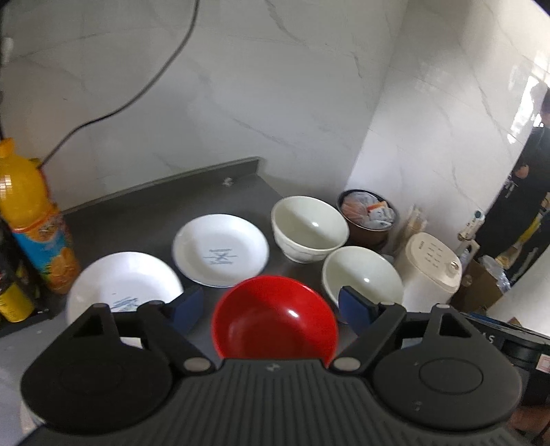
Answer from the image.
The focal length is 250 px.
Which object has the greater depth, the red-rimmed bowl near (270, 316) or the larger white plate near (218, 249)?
The larger white plate is farther.
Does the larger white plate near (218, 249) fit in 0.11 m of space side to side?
No
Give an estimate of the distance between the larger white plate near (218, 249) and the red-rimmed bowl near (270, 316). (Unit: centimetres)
The distance is about 17.6 cm.
